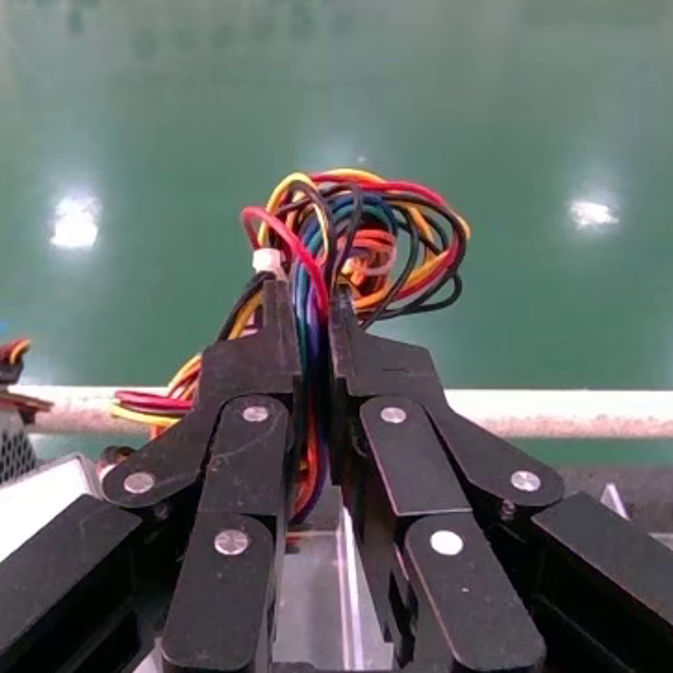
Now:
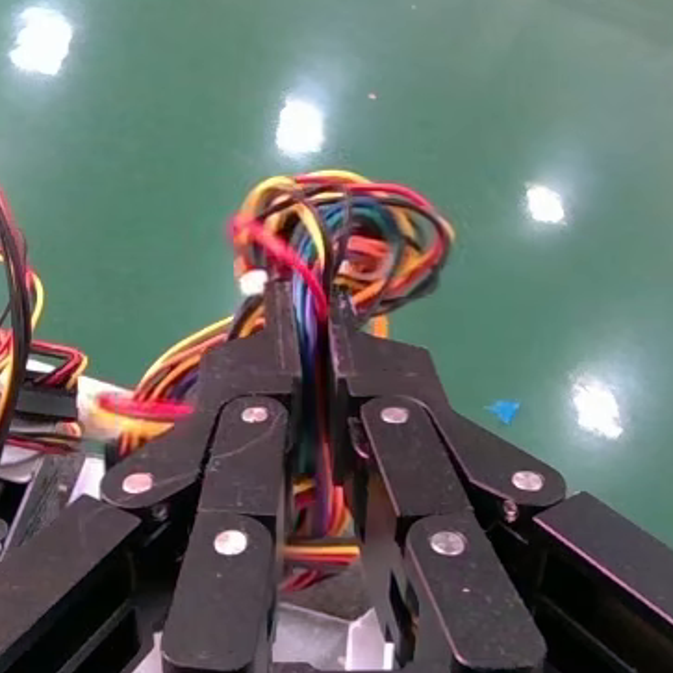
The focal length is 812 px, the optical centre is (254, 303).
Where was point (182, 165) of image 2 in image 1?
[214, 276]
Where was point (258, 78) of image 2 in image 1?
[263, 181]
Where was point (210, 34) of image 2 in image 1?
[210, 158]
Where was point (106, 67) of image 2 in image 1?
[125, 215]
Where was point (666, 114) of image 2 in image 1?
[665, 84]
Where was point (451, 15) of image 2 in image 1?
[427, 69]
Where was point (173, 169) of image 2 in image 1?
[206, 282]
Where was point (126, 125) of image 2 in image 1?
[155, 258]
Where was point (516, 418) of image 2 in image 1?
hidden
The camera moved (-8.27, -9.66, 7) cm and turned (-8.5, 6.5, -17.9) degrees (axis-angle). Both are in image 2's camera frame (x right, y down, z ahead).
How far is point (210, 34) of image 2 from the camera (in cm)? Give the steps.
In image 1: (210, 158)
Lens distortion: small
With the camera's turn undone = (210, 158) rotated by (8.5, -6.5, 17.9) degrees = (183, 7)
Disparity in x = 183 - 210 = -27 px
Pixels from centre = 183 - 254 = -71 px
Depth = (focal length · move right - pixels from centre · move ahead) / disparity = (812 · (-8.27) - (-71) · 7) / (-27) = (-6715.24 - (-497)) / (-27) = -6218.24 / (-27) = 230.3 cm
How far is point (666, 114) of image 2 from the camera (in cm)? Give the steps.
In image 1: (665, 84)
Lens distortion: small
With the camera's turn undone = (665, 84) rotated by (8.5, -6.5, 17.9) degrees = (634, 90)
Disparity in x = 634 - 666 = -32 px
Pixels from centre = 634 - 254 = 380 px
Depth = (focal length · move right - pixels from centre · move ahead) / disparity = (812 · (-8.27) - 380 · 7) / (-32) = (-6715.24 - 2660) / (-32) = -9375.24 / (-32) = 293.0 cm
